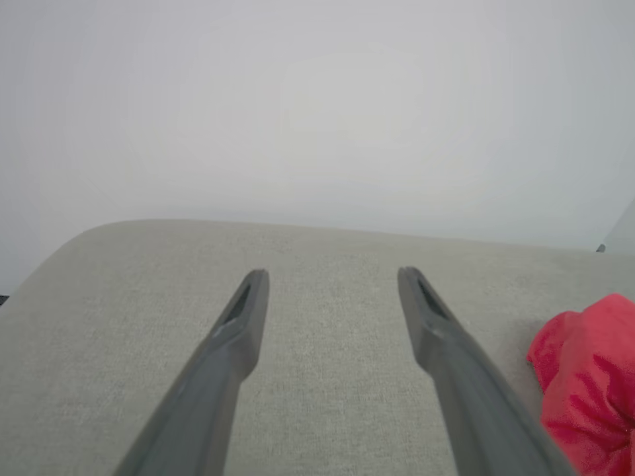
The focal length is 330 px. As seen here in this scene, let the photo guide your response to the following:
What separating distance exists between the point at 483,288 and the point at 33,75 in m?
0.660

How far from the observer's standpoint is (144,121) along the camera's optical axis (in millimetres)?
493

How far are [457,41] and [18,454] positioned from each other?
62.7cm

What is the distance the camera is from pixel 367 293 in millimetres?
340

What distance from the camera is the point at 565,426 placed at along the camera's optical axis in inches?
7.92

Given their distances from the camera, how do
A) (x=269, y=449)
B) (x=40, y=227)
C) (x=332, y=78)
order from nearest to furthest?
(x=269, y=449) < (x=332, y=78) < (x=40, y=227)

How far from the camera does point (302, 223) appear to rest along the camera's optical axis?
0.604m

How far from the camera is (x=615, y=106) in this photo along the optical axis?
0.516m

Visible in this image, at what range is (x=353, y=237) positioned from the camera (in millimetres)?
428

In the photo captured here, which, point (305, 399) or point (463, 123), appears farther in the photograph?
point (463, 123)

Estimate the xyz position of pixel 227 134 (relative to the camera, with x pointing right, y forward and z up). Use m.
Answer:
(-0.140, 0.508, 0.162)

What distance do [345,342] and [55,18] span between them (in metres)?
0.540

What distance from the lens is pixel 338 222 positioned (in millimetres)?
611

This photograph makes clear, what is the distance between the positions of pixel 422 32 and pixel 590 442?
489mm

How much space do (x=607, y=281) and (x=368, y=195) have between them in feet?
1.209

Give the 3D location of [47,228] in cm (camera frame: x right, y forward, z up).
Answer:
(-48.3, 59.3, 1.7)

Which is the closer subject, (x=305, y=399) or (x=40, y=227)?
(x=305, y=399)

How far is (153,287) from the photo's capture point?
0.337 meters

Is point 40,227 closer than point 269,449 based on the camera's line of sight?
No

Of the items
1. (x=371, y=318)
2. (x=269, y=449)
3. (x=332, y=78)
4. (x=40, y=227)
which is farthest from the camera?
(x=40, y=227)

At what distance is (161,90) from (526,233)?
0.735m

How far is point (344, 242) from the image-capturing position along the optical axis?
418 millimetres

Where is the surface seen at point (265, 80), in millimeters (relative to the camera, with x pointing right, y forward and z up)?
(-75, 466, 228)
